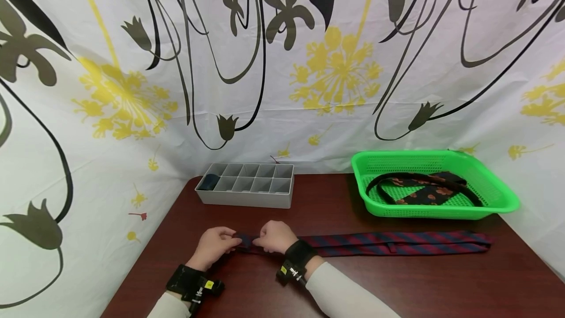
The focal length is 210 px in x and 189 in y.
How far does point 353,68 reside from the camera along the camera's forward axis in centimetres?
53.0

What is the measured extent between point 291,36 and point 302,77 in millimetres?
107

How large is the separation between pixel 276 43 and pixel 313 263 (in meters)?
0.555

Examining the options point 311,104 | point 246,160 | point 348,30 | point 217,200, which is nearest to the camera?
point 348,30

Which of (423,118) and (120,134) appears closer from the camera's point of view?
(120,134)

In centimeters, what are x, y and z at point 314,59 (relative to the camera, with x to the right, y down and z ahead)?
(8.4, -27.4, 51.5)

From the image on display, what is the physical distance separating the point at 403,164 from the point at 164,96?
2.604 ft

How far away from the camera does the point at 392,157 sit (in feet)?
2.376

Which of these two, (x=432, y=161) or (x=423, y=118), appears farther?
(x=432, y=161)

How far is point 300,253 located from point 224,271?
0.208 m

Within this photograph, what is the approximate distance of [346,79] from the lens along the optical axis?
1.800 ft

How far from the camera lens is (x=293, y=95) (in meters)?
0.581

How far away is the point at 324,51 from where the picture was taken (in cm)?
49.8

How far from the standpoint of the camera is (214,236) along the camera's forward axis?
516 mm

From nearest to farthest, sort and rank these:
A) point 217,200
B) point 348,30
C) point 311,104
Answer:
point 348,30, point 311,104, point 217,200

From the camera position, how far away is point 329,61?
512 mm

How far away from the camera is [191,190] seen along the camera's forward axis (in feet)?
2.503

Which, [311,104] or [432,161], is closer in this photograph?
[311,104]

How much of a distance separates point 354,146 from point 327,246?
36.5 cm

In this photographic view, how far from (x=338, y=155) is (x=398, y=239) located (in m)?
0.326

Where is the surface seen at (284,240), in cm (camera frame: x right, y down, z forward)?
(0.9, 20.9, 48.0)

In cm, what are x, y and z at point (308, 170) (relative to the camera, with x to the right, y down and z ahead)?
(10.5, 4.8, 77.4)

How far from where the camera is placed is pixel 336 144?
697 millimetres
